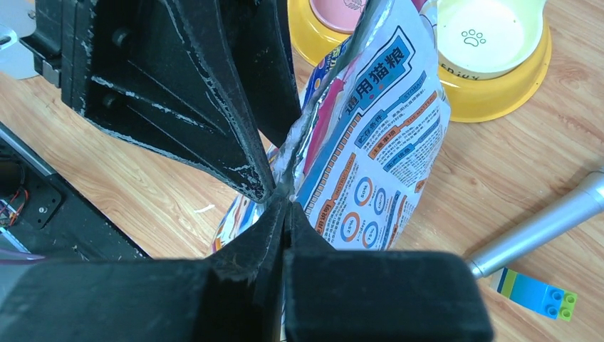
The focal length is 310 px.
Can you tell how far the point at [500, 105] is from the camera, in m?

It's 0.397 metres away.

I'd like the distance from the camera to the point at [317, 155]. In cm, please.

Its depth is about 16.1 centimetres.

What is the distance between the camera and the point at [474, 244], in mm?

Depth: 399 millimetres.

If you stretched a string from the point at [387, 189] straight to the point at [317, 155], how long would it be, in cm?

Estimated: 13.6 centimetres.

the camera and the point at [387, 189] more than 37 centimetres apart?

No

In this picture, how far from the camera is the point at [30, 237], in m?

Around 0.495 metres.

